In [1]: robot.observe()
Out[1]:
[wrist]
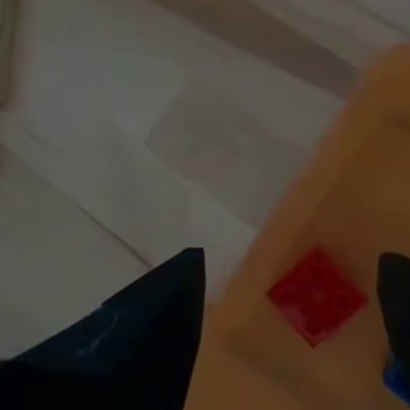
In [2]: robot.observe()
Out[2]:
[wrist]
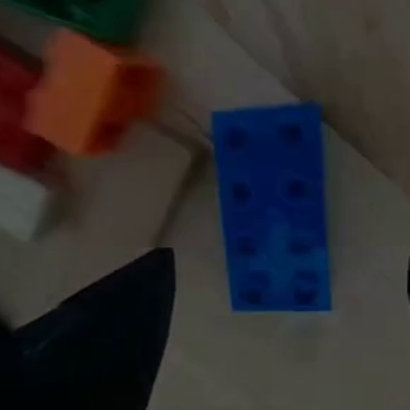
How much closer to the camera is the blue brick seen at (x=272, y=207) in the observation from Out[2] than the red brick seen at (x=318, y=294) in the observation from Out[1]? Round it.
0.06 m.
